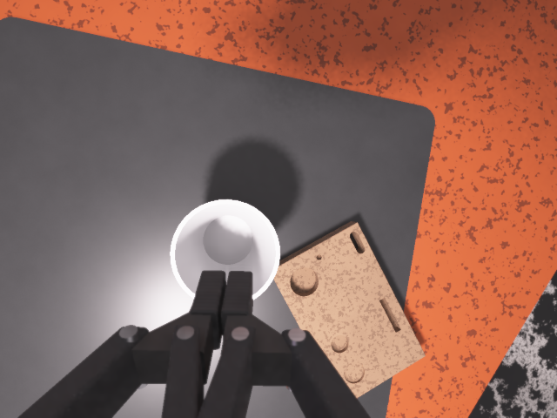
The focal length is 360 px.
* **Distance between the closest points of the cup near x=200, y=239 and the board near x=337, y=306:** 1.8 centimeters
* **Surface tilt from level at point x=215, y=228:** 0 deg
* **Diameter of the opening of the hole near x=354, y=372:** 2.1 centimeters
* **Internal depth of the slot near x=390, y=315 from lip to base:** 0.9 centimeters
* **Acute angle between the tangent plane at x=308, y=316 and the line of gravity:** 90 deg
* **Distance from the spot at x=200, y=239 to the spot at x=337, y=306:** 14.3 centimeters
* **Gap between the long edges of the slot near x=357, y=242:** 0.9 centimeters
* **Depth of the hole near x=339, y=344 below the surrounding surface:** 0.5 centimeters
